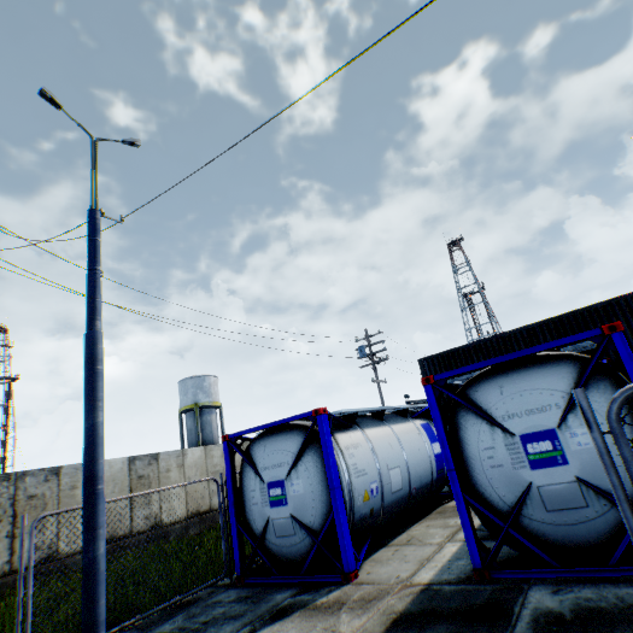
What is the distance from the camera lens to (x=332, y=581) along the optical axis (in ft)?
22.7

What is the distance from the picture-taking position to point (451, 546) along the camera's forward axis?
7.26 meters

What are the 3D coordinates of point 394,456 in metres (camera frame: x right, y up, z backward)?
(1.98, -3.51, -9.47)

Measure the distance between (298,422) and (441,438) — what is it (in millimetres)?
3300

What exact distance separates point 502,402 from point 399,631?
332 centimetres

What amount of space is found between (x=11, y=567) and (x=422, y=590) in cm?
1328

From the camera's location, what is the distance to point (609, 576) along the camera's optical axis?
4622mm

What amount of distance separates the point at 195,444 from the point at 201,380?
6.49 meters

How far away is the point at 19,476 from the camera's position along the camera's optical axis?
13.3 meters

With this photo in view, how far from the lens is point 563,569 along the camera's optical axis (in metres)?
4.94

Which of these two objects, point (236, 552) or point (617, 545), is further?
point (236, 552)

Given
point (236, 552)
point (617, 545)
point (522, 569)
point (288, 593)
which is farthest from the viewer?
point (236, 552)

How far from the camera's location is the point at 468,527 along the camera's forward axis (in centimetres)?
572

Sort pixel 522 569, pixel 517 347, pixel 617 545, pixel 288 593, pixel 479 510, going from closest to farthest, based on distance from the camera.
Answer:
1. pixel 617 545
2. pixel 522 569
3. pixel 479 510
4. pixel 288 593
5. pixel 517 347

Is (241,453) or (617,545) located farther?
(241,453)

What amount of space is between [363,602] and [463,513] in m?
1.98

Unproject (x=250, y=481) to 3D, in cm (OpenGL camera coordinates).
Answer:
(-143, -367, -860)

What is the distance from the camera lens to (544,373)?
557cm

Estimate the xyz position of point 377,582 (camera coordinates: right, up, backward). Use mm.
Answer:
(1035, -4421, -6310)

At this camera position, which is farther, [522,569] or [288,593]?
[288,593]

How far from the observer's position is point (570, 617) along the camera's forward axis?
3.96 m

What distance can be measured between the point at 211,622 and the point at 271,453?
9.60ft

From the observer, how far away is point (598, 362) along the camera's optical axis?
5296 millimetres
